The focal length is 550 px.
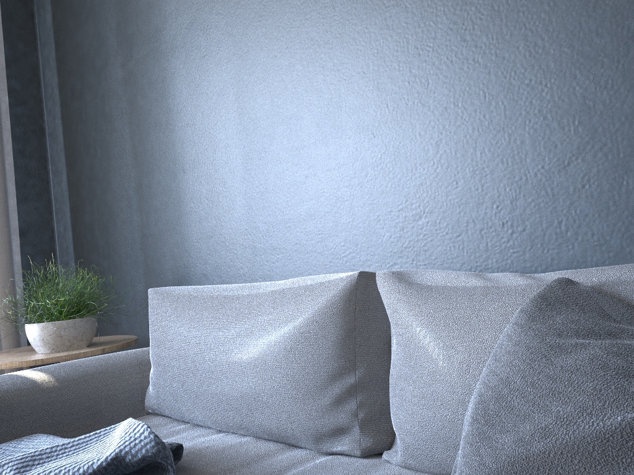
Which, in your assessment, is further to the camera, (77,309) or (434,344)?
(77,309)

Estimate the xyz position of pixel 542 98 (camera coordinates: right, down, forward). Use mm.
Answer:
(478, -314, 1167)

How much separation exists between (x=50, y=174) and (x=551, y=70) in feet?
8.52

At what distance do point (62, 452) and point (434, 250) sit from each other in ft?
3.12

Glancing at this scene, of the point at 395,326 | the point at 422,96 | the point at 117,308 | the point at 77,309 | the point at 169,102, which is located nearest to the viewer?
the point at 395,326

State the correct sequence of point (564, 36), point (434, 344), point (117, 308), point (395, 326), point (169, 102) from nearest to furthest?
1. point (434, 344)
2. point (395, 326)
3. point (564, 36)
4. point (169, 102)
5. point (117, 308)

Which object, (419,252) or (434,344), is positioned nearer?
(434,344)

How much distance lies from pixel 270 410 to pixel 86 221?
6.00ft

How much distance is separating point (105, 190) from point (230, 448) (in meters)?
1.65

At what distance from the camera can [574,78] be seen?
1.12 m

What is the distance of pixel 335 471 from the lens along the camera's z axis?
1.04m

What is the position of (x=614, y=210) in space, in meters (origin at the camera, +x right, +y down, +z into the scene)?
(0.59, -0.07, 1.08)

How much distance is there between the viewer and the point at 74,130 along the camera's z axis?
2698 mm

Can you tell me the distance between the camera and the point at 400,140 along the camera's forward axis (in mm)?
1414

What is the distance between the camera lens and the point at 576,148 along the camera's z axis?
1126mm

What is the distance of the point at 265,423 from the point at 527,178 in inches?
31.1

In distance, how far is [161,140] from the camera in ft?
7.13

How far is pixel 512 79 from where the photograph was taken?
1208 millimetres

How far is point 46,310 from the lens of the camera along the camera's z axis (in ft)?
6.41

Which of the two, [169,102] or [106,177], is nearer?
[169,102]

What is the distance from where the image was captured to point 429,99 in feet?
4.43

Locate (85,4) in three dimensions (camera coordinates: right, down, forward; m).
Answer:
(-1.08, -1.13, 2.56)

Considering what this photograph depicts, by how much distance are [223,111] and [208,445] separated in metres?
1.12
